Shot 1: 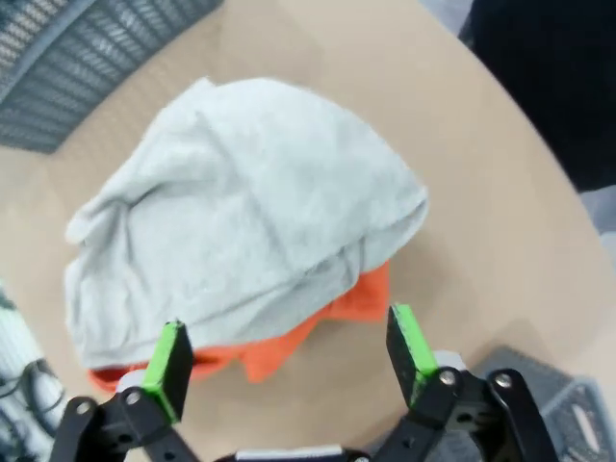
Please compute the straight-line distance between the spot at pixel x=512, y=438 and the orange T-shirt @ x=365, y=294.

approx 184 millimeters

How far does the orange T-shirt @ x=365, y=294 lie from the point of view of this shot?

Depth: 253 millimeters.

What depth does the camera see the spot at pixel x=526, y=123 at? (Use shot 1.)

The depth is 293 millimeters.

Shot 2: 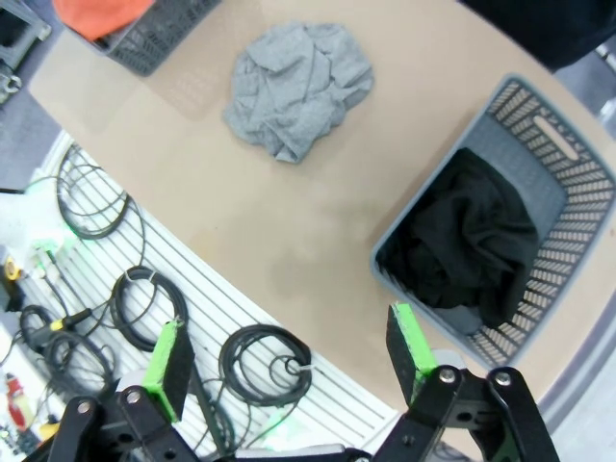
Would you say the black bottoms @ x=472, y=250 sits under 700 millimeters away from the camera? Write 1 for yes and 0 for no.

1

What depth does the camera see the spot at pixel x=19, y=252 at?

It's 598 millimeters away.

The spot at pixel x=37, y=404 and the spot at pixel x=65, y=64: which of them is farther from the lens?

The spot at pixel x=37, y=404 is the more distant one.

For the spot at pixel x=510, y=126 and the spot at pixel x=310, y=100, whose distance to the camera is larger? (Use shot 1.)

Looks like the spot at pixel x=510, y=126.

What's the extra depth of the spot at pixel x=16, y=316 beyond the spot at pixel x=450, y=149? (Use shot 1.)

By about 191 millimeters.

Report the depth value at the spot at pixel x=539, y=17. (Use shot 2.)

That's 412 millimeters.

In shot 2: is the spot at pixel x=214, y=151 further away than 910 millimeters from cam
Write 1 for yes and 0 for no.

0

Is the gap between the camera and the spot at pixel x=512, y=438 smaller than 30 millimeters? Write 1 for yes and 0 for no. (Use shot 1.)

0

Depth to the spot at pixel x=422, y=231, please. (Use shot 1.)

Roughly 301 millimeters.

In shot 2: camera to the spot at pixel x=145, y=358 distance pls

I'd say 676 millimeters.

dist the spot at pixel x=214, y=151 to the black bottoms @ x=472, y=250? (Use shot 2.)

Best guess: 381 millimeters.

